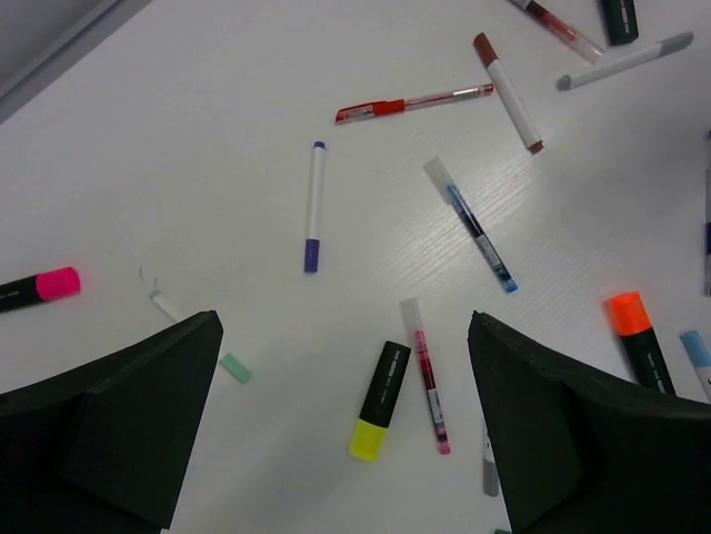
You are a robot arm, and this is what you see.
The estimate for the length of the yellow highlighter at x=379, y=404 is 10.4 centimetres.
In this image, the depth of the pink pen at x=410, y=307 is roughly 39.9 centimetres.
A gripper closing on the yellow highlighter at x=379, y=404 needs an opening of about 2.7 centimetres.
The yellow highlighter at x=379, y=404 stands 1.6 centimetres high.
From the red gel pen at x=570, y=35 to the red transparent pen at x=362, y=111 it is 20.5 centimetres.
